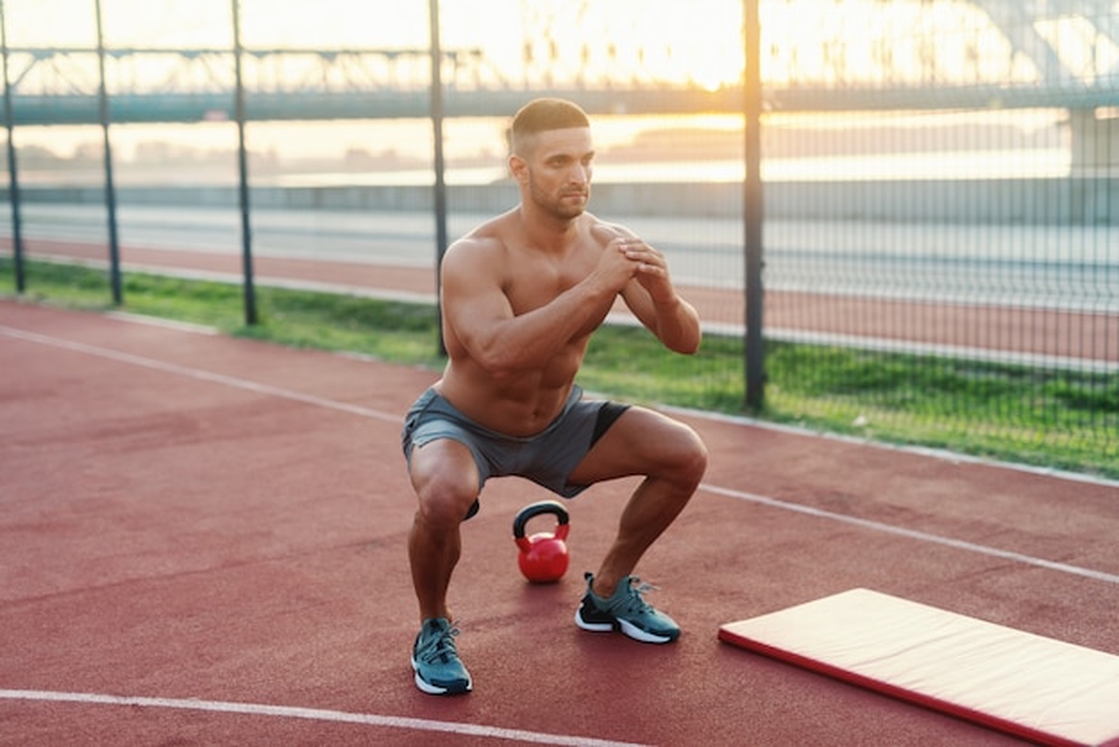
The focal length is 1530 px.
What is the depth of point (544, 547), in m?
6.37
